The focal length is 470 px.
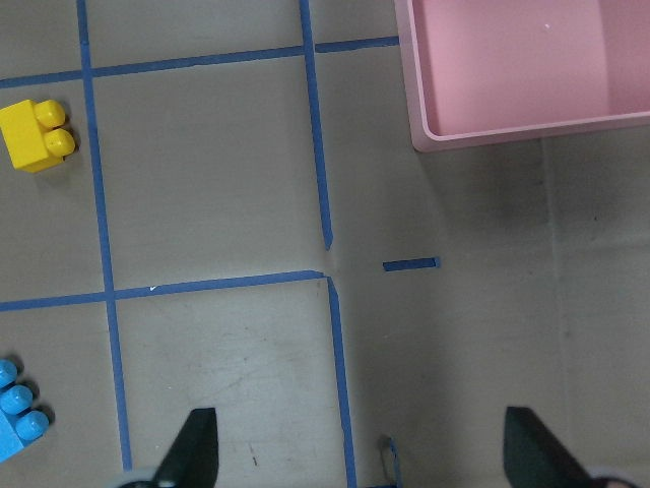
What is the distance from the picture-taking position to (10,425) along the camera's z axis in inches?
18.96

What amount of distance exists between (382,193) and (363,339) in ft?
0.515

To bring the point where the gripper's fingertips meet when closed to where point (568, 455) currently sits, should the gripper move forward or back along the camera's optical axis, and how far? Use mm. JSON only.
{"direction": "back", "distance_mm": 45}

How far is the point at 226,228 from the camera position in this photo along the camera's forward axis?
0.506 m

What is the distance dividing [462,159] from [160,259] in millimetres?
341

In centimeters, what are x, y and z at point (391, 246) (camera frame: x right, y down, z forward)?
(6.8, 0.1, 50.4)

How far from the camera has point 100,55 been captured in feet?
1.662

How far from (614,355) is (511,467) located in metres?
0.444

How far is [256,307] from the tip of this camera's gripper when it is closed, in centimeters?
35.8

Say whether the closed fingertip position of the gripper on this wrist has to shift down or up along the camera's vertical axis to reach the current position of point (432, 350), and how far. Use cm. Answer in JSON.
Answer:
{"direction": "down", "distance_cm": 5.4}

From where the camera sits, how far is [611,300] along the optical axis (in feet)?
1.645

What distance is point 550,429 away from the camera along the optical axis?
503mm

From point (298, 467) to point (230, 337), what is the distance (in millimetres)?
158

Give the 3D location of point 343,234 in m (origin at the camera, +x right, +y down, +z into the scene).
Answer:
(0.017, -0.013, 0.504)

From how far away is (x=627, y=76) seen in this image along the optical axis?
1.629ft

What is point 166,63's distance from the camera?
50.6 centimetres

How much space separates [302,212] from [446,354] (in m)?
0.216

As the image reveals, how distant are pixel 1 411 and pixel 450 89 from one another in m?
0.573

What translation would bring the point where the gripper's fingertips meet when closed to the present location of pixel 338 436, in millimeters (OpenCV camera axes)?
(-1, 147, 346)

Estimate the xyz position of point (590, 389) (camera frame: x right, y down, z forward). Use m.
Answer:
(0.281, 0.154, 0.502)

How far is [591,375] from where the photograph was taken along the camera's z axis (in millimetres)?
502

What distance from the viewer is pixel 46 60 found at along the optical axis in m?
0.507
